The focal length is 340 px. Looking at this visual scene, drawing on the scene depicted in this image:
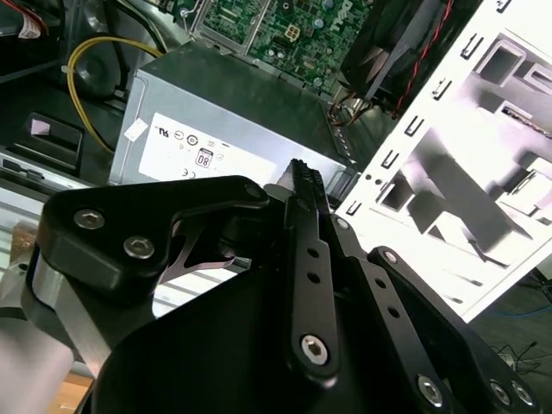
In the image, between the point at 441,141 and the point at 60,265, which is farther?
the point at 441,141

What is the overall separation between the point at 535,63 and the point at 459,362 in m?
0.326

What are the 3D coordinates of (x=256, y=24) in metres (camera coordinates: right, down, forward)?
(-0.015, -0.149, 0.280)

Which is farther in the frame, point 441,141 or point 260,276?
point 441,141

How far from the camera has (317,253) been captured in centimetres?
9.4

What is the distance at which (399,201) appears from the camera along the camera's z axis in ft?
1.196

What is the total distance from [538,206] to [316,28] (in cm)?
32.9

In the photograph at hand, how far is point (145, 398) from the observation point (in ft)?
0.169

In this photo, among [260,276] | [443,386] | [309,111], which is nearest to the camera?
[443,386]

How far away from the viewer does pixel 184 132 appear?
0.202 metres

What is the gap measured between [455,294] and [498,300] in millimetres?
1519

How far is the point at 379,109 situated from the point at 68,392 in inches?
39.87

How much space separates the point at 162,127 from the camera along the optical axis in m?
0.200

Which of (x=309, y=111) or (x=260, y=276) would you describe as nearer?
(x=260, y=276)

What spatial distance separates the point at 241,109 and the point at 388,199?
0.228 metres

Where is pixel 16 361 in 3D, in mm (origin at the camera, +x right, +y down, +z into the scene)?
(-280, 170, 366)

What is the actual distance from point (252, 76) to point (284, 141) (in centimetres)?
11.2

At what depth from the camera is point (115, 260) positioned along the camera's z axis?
69mm

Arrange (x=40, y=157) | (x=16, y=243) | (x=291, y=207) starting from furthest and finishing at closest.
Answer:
(x=16, y=243) > (x=40, y=157) > (x=291, y=207)

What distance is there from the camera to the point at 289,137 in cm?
20.5

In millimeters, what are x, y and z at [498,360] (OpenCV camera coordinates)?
(56, 39, 85)

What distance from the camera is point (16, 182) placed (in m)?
0.209

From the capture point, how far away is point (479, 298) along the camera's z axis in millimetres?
499
